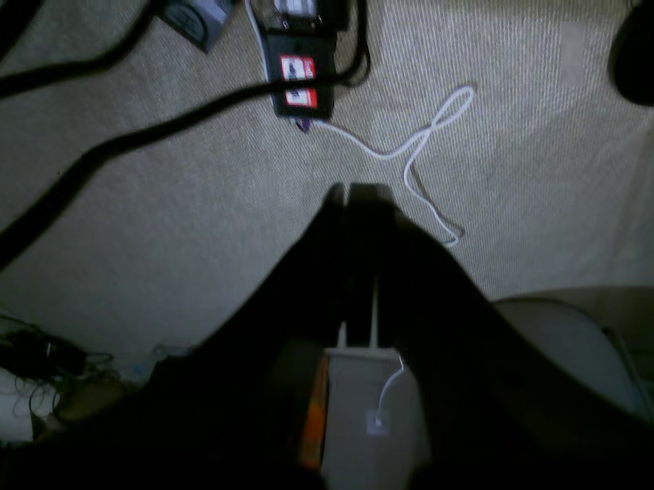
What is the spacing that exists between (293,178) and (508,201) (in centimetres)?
46.4

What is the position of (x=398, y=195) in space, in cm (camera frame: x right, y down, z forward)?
(15.4, -10.6, 78.8)

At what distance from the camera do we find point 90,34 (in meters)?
0.613

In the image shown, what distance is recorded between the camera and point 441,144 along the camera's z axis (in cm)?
69.1

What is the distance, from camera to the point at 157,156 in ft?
2.538

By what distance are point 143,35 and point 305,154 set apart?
1.017ft

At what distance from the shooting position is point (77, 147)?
0.778 meters

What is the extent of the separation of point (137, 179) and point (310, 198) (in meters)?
0.359

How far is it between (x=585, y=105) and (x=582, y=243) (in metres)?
0.384

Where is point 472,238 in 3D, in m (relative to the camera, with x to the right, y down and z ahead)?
(0.351, -0.016, 0.867)

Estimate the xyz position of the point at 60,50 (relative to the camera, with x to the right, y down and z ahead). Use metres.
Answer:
(-0.422, -0.311, 0.638)

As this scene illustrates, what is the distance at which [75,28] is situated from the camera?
0.609 meters

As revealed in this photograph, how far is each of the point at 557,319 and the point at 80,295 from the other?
4.606 feet

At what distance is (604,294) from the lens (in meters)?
0.990

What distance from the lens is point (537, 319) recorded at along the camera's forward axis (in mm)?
1034

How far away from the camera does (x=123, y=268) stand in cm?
105.4

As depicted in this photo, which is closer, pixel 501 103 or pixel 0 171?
pixel 501 103

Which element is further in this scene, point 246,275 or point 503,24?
point 246,275

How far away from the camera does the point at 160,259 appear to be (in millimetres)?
1010

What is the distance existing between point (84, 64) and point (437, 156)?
622 mm
